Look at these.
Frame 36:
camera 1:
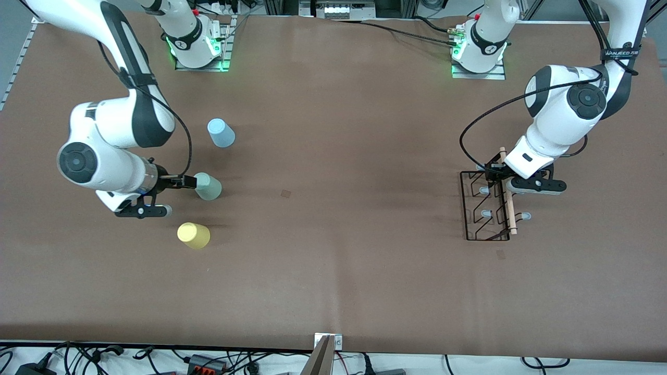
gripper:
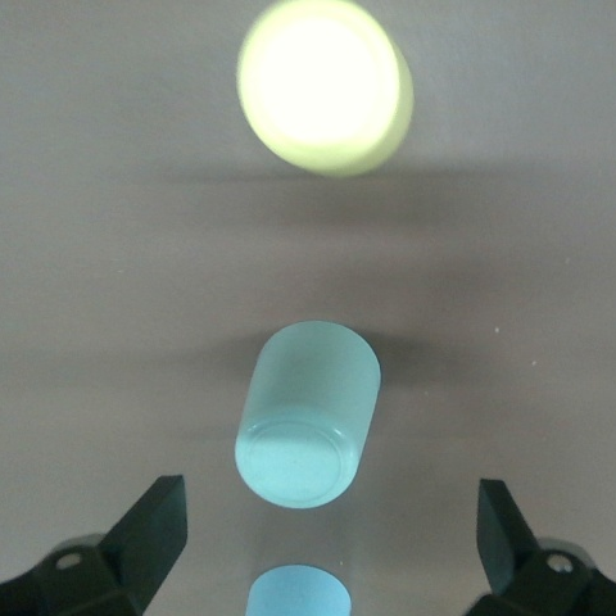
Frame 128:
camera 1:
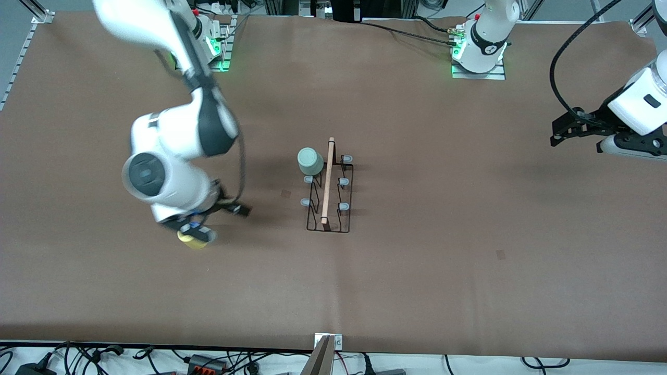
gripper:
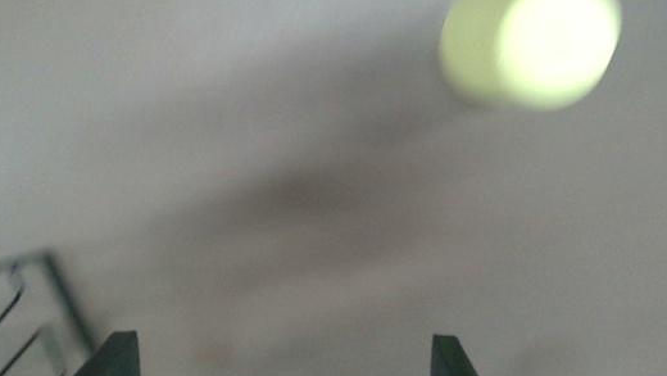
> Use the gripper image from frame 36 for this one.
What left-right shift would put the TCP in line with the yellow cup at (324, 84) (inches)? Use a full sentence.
Laterally, the yellow cup at (324, 84) lies away from the gripper tips by 0.2 in to the left.
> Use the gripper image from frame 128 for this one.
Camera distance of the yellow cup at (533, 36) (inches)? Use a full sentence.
The range from the camera to the yellow cup at (533, 36) is 8.9 in.
